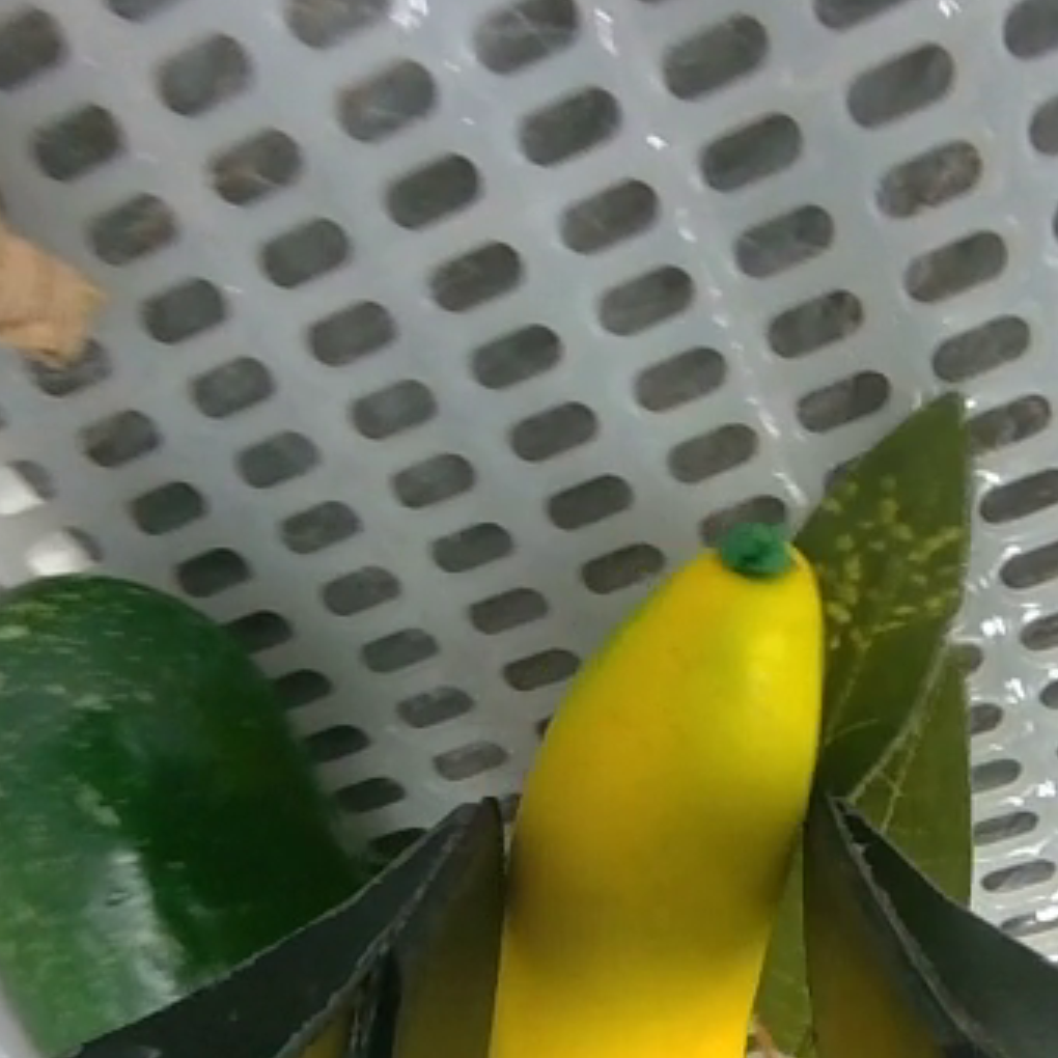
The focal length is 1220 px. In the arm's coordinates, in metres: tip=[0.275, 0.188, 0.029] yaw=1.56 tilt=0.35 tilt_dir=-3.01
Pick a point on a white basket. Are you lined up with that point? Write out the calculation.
White basket: at (518, 250)
Where the gripper would land: (651, 828)
Gap right in the picture ≈ -0.014 m
Gap up in the picture ≈ 0.065 m
Picture right, in the arm's axes = (cos(yaw), sin(yaw)) = (cos(1.56), sin(1.56)) = (0.011, 1.000)
Picture up, in the arm's axes = (-sin(yaw), cos(yaw)) = (-1.000, 0.011)
Move = gap right × picture right + gap up × picture up = -0.014 × (0.011, 1.000) + 0.065 × (-1.000, 0.011) = (-0.065, -0.013) m
Target = tip + move = (0.275, 0.188) + (-0.065, -0.013) = (0.210, 0.175) m
Length of the move = √((-0.065)² + (-0.013)²) = 0.066 m
Lined up (within 0.02 m)? 0.066 ≥ 0.02, so no
